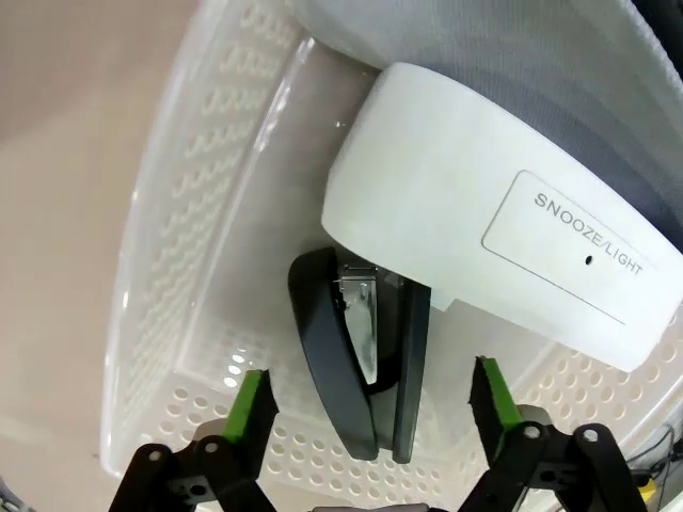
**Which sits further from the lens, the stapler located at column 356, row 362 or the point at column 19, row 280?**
point at column 19, row 280

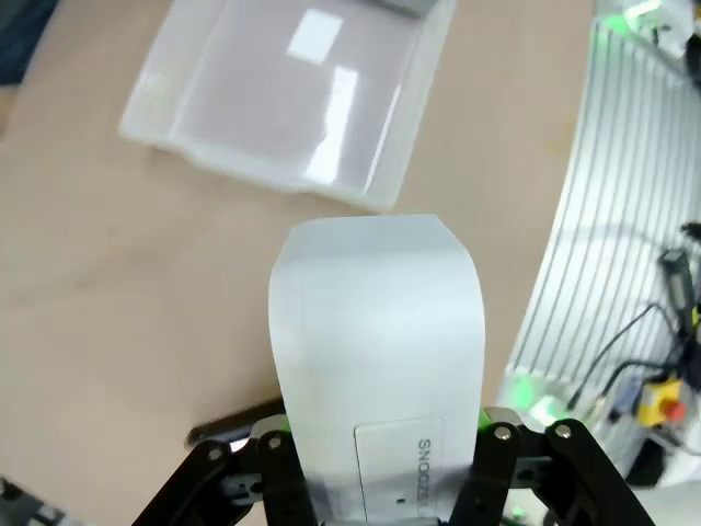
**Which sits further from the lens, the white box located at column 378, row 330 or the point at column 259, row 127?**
point at column 259, row 127

